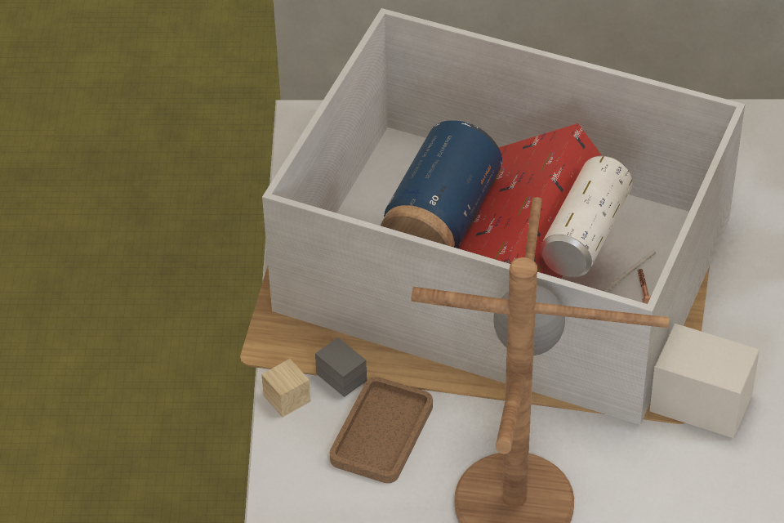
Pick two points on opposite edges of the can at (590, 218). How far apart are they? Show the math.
True size: about 5.2 cm
Edge pixels: (562, 204), (610, 228)
Size in the image = sqrt((610 - 562)^2 + (228 - 204)^2) = 54 px
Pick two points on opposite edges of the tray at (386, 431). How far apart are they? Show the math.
True size: about 7.4 cm
Edge pixels: (349, 413), (413, 445)
Size in the image = sqrt((413 - 349)^2 + (445 - 413)^2) = 72 px
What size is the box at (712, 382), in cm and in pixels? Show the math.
True size: about 10.0 cm
Edge pixels: (656, 364), (751, 395)
Size in the image = sqrt((751 - 656)^2 + (395 - 364)^2) = 100 px
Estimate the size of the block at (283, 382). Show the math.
True size: about 4.6 cm
Edge pixels: (275, 367), (297, 408)
Size in the image = sqrt((297 - 275)^2 + (408 - 367)^2) = 47 px
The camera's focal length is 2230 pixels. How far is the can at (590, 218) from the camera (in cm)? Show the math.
Depth = focal length * true size / size in the image = 2230 * 5.2 / 54 = 214.7 cm
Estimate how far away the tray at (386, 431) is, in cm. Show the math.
Depth = focal length * true size / size in the image = 2230 * 7.4 / 72 = 229.2 cm
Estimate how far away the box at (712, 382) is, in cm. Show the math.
Depth = focal length * true size / size in the image = 2230 * 10.0 / 100 = 223.0 cm
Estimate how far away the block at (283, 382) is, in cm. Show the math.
Depth = focal length * true size / size in the image = 2230 * 4.6 / 47 = 218.3 cm
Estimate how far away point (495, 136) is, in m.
2.423
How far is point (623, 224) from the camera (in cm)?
237.4
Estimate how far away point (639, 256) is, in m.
2.342
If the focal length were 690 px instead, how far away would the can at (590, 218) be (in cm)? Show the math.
Depth = focal length * true size / size in the image = 690 * 5.2 / 54 = 66.4 cm
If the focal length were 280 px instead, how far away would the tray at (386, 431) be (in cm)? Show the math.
Depth = focal length * true size / size in the image = 280 * 7.4 / 72 = 28.8 cm
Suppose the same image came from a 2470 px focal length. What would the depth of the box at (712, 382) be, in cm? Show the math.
Depth = focal length * true size / size in the image = 2470 * 10.0 / 100 = 247.0 cm
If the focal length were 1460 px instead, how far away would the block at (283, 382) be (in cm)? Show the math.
Depth = focal length * true size / size in the image = 1460 * 4.6 / 47 = 142.9 cm
